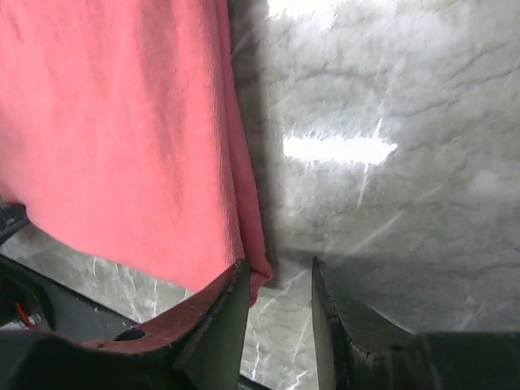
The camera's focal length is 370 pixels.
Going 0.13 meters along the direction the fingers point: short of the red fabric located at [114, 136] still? no
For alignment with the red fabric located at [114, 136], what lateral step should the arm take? It's 82 millimeters to the left.
